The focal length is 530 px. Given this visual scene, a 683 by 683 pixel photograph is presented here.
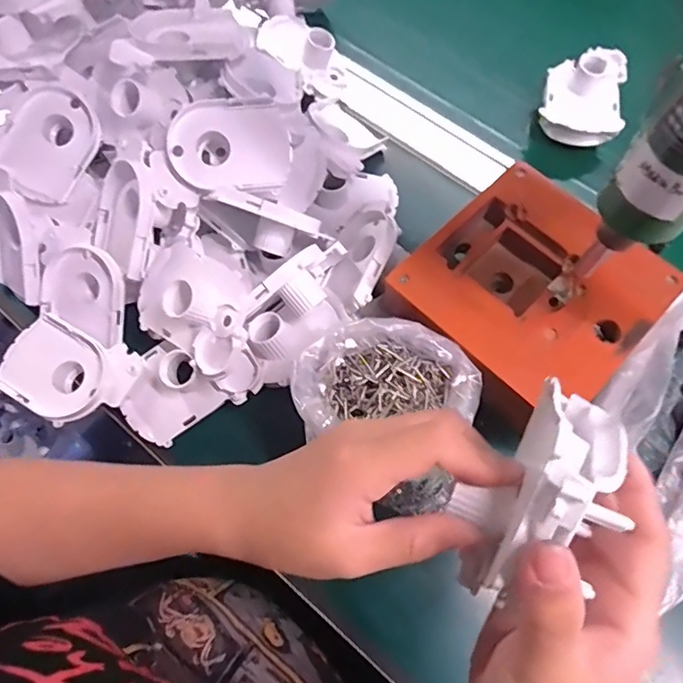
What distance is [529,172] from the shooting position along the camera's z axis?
0.401 metres

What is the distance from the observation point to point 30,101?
0.404m

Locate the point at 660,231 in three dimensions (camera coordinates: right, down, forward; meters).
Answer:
(0.154, -0.053, 0.257)

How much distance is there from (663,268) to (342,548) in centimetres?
29.9

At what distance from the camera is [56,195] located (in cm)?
42.0

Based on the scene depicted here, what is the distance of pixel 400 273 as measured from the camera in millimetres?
367

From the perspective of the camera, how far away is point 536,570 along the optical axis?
176 millimetres

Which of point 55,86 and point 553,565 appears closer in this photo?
point 553,565

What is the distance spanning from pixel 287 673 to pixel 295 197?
338 millimetres

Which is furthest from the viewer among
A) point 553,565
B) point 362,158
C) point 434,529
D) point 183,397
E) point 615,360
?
point 362,158

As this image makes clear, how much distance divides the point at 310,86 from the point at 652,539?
0.452 meters

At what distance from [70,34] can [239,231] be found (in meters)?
0.201

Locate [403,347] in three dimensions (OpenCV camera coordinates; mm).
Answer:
(41, 4, 350)

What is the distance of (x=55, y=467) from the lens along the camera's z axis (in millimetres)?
288

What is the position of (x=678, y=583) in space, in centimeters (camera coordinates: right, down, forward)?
(21.3, 15.3, 33.3)

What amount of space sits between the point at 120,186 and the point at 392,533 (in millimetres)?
326

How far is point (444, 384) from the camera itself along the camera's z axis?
0.343m

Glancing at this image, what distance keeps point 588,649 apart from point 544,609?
0.037 meters

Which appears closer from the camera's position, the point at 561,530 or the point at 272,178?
the point at 561,530

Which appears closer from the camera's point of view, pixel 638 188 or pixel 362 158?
pixel 638 188

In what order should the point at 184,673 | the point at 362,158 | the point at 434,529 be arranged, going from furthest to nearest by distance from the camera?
the point at 362,158 > the point at 184,673 > the point at 434,529

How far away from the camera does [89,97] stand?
41.5cm

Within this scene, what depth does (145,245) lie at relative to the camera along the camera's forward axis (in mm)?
378
